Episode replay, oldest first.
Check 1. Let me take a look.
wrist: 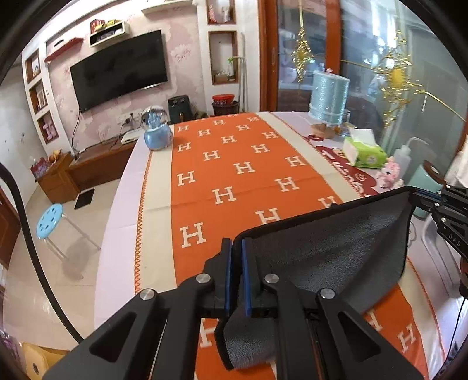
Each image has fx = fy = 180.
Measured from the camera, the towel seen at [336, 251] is 14.4 cm away.
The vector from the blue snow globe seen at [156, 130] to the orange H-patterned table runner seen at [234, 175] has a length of 32.1 cm.
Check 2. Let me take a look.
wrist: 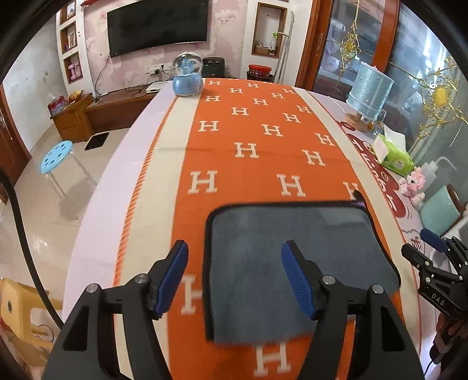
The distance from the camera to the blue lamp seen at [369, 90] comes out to 38.1 cm.
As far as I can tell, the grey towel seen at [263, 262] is 20.4 cm from the camera.
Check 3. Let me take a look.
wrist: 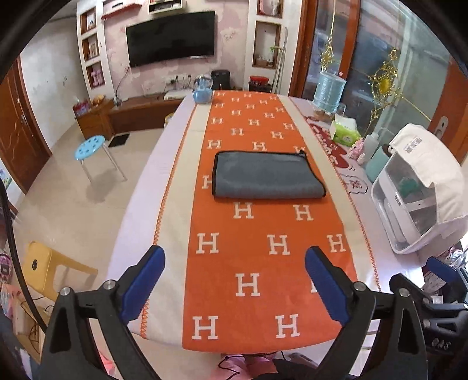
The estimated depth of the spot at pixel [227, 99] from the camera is 86.6 cm.
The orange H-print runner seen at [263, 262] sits 34.3 cm from the camera.
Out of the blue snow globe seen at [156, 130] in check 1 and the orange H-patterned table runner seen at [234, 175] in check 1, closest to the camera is the orange H-patterned table runner.
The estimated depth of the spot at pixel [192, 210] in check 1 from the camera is 36.8 cm.
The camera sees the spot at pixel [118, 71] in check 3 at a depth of 163.2 cm.
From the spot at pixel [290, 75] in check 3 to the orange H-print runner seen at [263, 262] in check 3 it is 201.0 cm.
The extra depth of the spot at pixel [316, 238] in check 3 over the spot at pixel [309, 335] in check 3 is 13.6 cm.
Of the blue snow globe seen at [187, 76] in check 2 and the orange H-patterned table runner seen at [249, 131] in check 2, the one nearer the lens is the orange H-patterned table runner.
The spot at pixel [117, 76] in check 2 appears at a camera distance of 144.8 cm.
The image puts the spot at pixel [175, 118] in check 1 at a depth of 164.7 cm.
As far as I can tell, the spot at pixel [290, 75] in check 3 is 157.1 cm from the camera.
